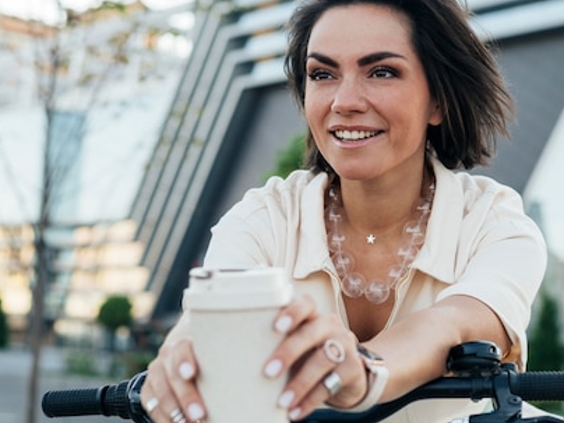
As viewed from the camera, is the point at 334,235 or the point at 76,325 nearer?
the point at 334,235

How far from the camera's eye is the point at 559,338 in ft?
79.7

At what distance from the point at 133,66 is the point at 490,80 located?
5.88m

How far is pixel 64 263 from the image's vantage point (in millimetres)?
45887

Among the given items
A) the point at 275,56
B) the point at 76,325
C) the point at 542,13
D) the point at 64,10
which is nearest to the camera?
the point at 64,10

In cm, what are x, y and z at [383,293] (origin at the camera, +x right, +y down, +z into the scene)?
(20, 16, 187)

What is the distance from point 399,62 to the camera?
5.76 feet

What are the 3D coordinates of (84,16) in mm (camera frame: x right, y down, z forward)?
(-1403, -1392, 6968)

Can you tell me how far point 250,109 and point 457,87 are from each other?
37772mm

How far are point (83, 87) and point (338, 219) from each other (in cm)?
570

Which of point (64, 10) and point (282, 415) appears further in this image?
point (64, 10)

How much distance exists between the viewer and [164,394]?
119 centimetres

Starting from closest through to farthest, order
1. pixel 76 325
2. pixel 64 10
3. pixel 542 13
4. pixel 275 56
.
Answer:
pixel 64 10, pixel 542 13, pixel 275 56, pixel 76 325

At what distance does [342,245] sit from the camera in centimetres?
196

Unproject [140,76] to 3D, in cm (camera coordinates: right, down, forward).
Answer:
(-108, -104, 749)

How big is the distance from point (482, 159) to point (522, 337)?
0.64 meters

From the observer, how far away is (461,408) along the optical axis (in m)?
1.73

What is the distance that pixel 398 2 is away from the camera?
1.86m

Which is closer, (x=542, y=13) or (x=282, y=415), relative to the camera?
(x=282, y=415)

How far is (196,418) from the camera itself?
1.08 metres

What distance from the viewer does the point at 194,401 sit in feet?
3.56

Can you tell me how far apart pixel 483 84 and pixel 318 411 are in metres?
0.97

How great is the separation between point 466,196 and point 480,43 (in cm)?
36
